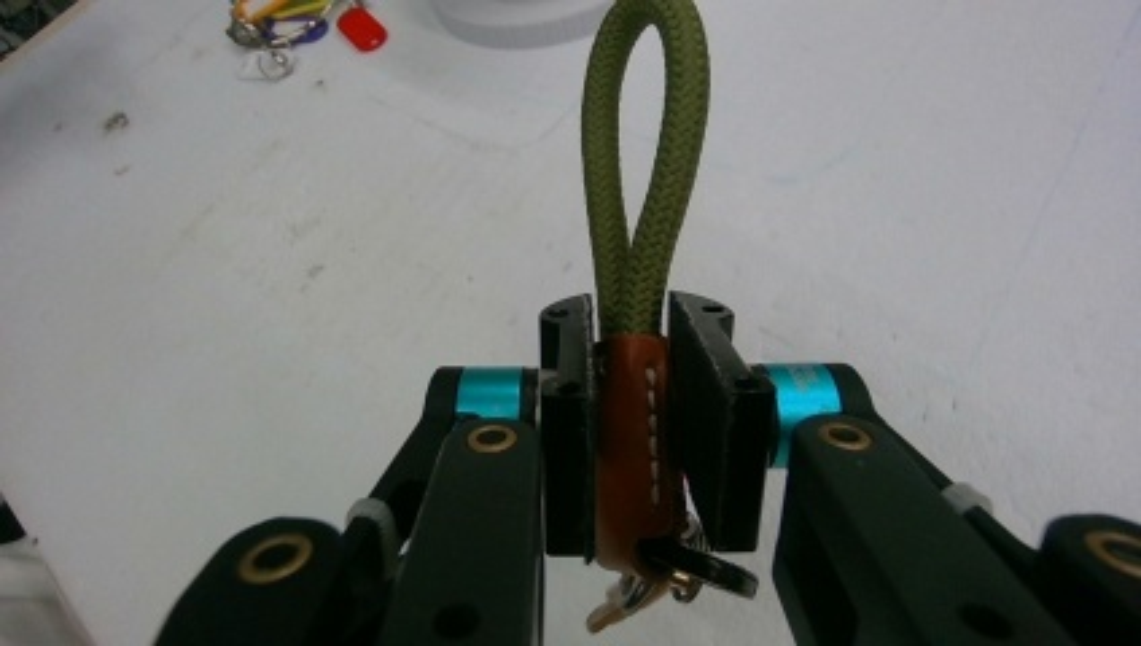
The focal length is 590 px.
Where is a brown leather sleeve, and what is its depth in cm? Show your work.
Location: (639, 499)
Opposite edges: (639, 335), (639, 574)
Apparent size = 574 − 335 = 239 px
Physical size ≈ 3.9 cm
Depth = focal length × physical size ÷ apparent size = 590 × 3.9 ÷ 239 = 9.6 cm
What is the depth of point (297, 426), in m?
0.244
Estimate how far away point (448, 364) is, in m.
0.242
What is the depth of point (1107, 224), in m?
0.207
